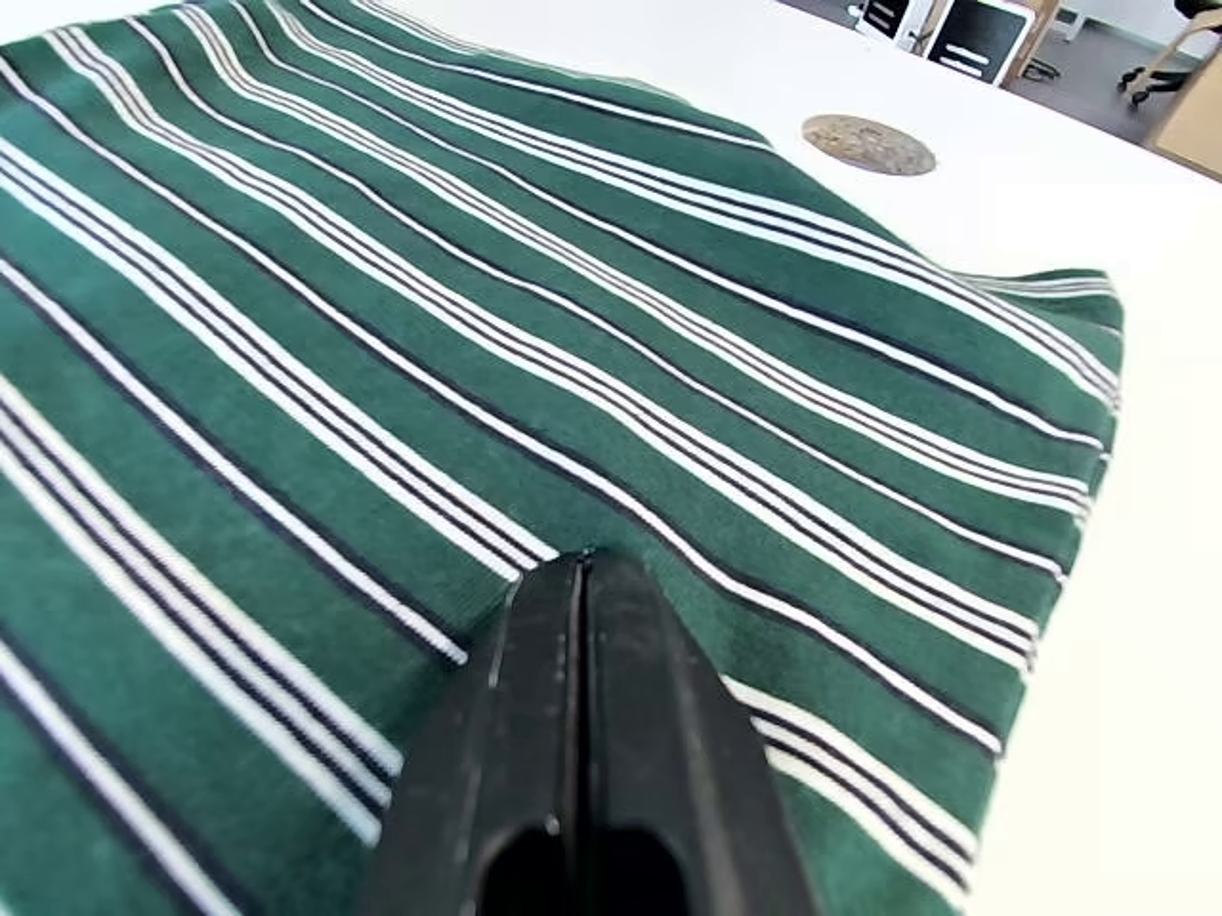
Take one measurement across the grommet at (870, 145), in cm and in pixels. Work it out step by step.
Real size: about 6.3 cm
Opposite edges: (802, 123), (935, 167)
Apparent size = sqrt((935 - 802)^2 + (167 - 123)^2) = 140 px
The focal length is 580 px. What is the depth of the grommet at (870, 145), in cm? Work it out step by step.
Distance = focal length * real size / apparent size = 580 * 6.3 / 140 = 26.1 cm
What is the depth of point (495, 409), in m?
0.117
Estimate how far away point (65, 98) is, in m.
0.171
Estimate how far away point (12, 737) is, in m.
0.088
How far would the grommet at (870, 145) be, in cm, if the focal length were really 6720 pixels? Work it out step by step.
Distance = focal length * real size / apparent size = 6720 * 6.3 / 140 = 302.4 cm
